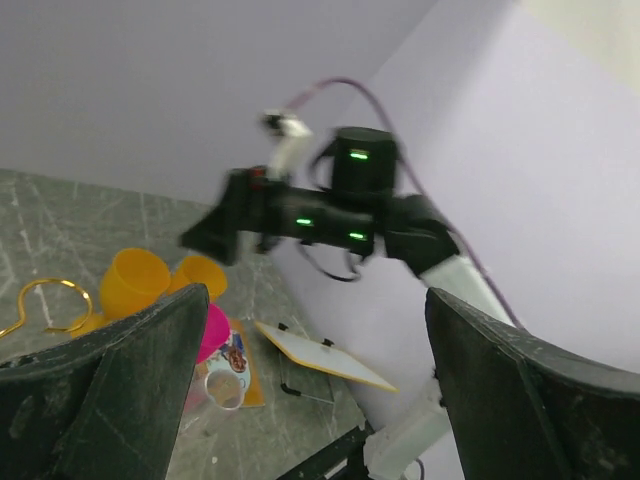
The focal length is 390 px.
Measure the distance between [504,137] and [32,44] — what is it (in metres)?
0.892

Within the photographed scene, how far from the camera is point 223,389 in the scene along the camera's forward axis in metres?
0.525

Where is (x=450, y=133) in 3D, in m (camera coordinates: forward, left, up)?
(0.918, -0.309, 0.257)

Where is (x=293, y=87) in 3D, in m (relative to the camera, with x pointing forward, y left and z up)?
(0.931, 0.061, 0.370)

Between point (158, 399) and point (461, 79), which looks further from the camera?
point (461, 79)

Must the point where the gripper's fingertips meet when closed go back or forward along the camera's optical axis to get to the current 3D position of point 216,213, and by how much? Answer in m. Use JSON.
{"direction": "forward", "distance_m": 0.259}

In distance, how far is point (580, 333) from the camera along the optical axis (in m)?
0.769

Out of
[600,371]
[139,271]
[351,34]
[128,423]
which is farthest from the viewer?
[351,34]

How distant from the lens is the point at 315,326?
1063mm

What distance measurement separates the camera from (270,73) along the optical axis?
867mm

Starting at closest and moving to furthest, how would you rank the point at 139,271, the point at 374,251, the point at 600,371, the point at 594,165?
the point at 600,371 < the point at 374,251 < the point at 139,271 < the point at 594,165

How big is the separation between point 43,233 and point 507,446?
80.7 centimetres

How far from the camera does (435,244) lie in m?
0.390

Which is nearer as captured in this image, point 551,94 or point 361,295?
point 551,94

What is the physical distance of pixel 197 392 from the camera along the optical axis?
499 mm

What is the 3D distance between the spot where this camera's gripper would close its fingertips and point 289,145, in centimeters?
29.1

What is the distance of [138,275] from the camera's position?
595 mm

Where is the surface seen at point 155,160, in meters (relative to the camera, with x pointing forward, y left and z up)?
(0.897, 0.376, 0.189)

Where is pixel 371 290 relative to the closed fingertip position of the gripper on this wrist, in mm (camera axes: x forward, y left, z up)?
(848, -132, -103)

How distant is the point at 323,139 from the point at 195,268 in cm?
61.4

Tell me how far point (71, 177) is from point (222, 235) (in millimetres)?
598

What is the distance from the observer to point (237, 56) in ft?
2.604

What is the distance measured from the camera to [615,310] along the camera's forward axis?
0.743 meters

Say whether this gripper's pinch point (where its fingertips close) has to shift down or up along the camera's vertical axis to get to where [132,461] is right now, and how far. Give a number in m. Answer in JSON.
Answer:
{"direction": "down", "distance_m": 0.034}

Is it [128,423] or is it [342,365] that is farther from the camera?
[342,365]

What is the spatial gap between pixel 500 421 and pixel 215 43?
2.694ft

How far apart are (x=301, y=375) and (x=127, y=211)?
53.8 cm
